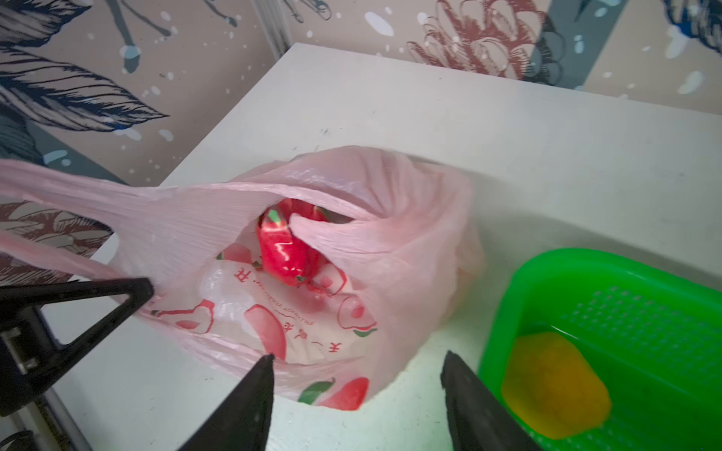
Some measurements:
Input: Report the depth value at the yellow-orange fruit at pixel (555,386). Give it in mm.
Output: The yellow-orange fruit at pixel (555,386) sits about 187 mm away.
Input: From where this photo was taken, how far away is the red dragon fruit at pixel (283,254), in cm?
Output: The red dragon fruit at pixel (283,254) sits about 26.2 cm away.
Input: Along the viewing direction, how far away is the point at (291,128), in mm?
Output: I'd estimate 478 mm.
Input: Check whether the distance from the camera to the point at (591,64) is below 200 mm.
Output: No.
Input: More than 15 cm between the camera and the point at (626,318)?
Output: Yes.
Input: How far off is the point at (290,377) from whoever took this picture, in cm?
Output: Close to 18.3 cm.
